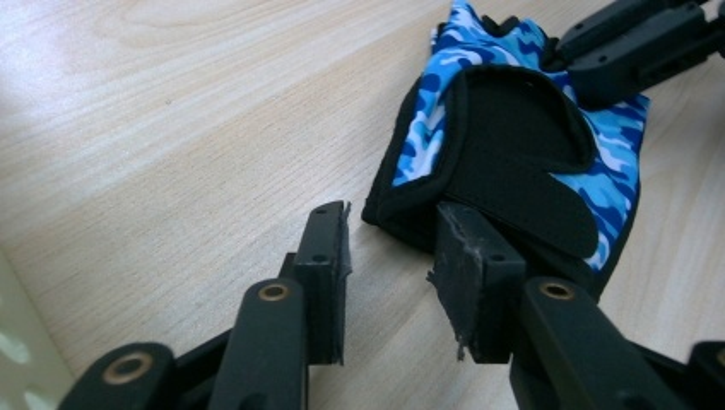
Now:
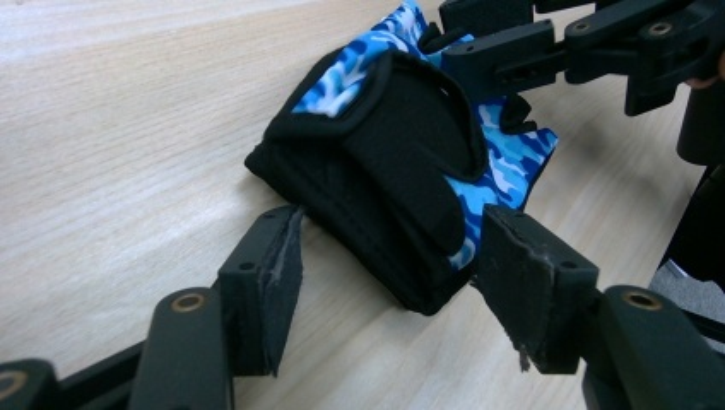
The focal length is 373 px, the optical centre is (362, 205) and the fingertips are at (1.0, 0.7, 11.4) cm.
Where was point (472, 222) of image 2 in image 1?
[602, 216]
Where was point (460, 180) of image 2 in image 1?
[572, 173]
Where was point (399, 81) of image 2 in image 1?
[478, 95]
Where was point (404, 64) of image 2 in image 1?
[479, 75]
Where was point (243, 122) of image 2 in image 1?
[355, 159]
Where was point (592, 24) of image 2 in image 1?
out of view
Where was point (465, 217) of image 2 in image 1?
[593, 212]
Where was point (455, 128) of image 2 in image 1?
[548, 120]
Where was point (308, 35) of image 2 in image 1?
[391, 65]
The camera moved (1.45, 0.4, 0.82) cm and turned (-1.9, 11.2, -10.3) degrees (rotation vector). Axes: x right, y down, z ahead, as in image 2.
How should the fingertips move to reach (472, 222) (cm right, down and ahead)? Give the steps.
In image 1: (602, 216)
Lens distortion: small
With the camera's turn undone = (602, 216) rotated by (1.9, -11.2, 10.3) degrees = (505, 236)
Parallax in x = 505 - 472 = 33 px
Pixels from centre = 505 - 362 = 143 px
Depth = (focal length * move right - pixels from centre * move ahead) / parallax = (373 * 1.45 - 143 * 0.82) / 33 = (540.85 - 117.26) / 33 = 423.59 / 33 = 12.8 cm
Right of the camera = (x - centre x) * depth / focal length = (472 - 362) * 12.8 / 373 = 3.8 cm
Down from the camera = (y - centre y) * depth / focal length = (222 - 205) * 12.8 / 373 = 0.6 cm
From the fingertips = (right, down, depth) - fingertips = (3.8, 0.6, 12.8) - (1.0, 0.7, 11.4) = (2.8, -0.1, 1.4) cm
If I closed now, would that point be between the fingertips? maybe
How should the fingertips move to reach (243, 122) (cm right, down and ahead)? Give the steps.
In image 1: (355, 159)
Lens distortion: small
With the camera's turn undone = (355, 159) rotated by (1.9, -11.2, 10.3) degrees = (291, 138)
Parallax in x = 291 - 243 = 48 px
Pixels from centre = 291 - 362 = -71 px
Depth = (focal length * move right - pixels from centre * move ahead) / parallax = (373 * 1.45 - (-71) * 0.82) / 48 = (540.85 - (-58.22)) / 48 = 599.07 / 48 = 12.5 cm
Right of the camera = (x - centre x) * depth / focal length = (243 - 362) * 12.5 / 373 = -4.0 cm
Down from the camera = (y - centre y) * depth / focal length = (122 - 205) * 12.5 / 373 = -2.8 cm
From the fingertips = (right, down, depth) - fingertips = (-4.0, -2.8, 12.5) - (1.0, 0.7, 11.4) = (-5.0, -3.5, 1.1) cm
If I closed now, would that point be between the fingertips? no
